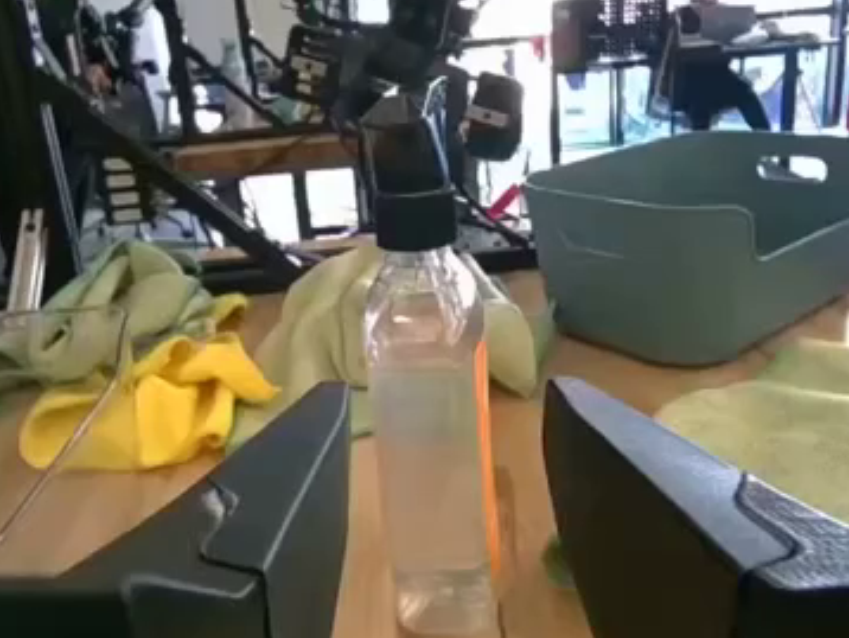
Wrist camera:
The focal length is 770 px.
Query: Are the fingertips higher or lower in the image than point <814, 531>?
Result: The fingertips are higher in the image.
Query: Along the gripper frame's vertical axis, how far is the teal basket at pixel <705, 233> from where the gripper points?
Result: You'd move 0.081m down.
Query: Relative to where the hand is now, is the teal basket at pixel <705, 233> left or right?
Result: Right for the teal basket at pixel <705, 233>.
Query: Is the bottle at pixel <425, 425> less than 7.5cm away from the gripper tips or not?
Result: no
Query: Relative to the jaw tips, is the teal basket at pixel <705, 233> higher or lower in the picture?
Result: The teal basket at pixel <705, 233> is higher in the picture.
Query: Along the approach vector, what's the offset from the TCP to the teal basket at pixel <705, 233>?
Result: Approximately 0.377m.
